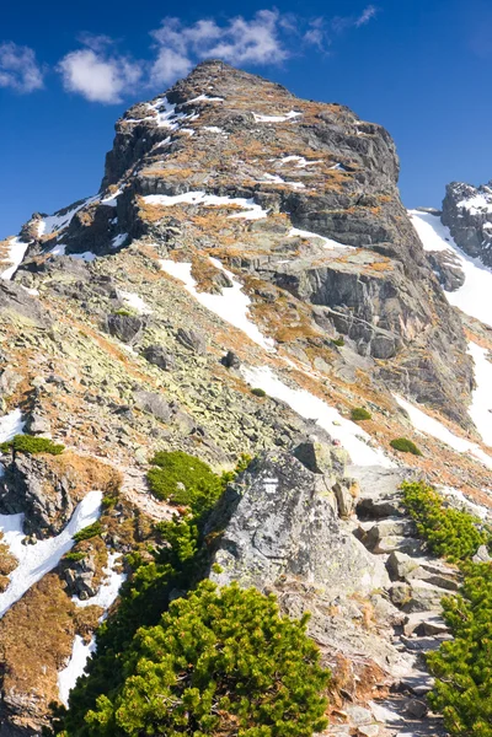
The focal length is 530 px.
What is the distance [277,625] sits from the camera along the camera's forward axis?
9.30m

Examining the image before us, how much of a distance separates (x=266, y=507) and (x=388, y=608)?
13.4 feet

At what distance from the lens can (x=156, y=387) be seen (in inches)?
1176

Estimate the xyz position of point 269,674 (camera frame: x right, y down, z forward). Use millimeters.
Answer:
(388, 4969, 8641)

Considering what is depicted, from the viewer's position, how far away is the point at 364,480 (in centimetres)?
2253

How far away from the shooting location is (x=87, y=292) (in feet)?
133

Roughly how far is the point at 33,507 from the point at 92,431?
12.1ft

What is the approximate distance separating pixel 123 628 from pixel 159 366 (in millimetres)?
23416

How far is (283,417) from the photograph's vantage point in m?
36.2

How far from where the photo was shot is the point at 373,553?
1659 cm

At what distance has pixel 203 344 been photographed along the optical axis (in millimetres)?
42469

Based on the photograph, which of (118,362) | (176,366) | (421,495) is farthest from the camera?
(176,366)

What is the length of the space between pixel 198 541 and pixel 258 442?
1624cm

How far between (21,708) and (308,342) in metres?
47.2

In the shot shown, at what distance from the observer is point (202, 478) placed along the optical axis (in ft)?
63.9

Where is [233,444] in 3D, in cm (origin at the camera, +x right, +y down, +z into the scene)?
(-66, 389, 2747)

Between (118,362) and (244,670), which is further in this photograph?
(118,362)

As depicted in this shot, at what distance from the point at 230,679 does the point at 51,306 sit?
27872 mm

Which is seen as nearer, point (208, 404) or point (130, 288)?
point (208, 404)

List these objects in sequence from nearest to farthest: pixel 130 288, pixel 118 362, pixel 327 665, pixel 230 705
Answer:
pixel 230 705
pixel 327 665
pixel 118 362
pixel 130 288

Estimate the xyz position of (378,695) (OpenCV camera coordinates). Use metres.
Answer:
(2.55, 6.33, 10.31)

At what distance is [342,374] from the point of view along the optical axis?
5591 centimetres

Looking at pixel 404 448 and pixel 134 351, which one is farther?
pixel 404 448
